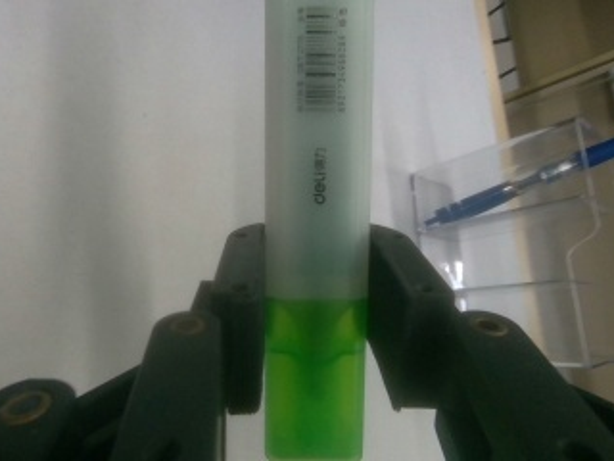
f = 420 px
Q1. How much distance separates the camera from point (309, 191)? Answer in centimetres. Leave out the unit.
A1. 7.7

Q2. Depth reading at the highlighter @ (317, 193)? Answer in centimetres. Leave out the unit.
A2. 7.7

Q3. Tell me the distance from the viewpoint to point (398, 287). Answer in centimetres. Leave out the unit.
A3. 7.3

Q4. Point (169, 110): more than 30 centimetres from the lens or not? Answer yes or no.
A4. No.

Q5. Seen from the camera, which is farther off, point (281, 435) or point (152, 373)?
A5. point (281, 435)

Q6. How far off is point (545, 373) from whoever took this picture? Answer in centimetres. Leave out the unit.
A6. 5.8

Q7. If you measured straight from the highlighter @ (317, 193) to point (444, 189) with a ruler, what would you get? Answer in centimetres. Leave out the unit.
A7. 21.8

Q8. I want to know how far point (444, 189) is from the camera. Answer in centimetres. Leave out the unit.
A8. 27.6

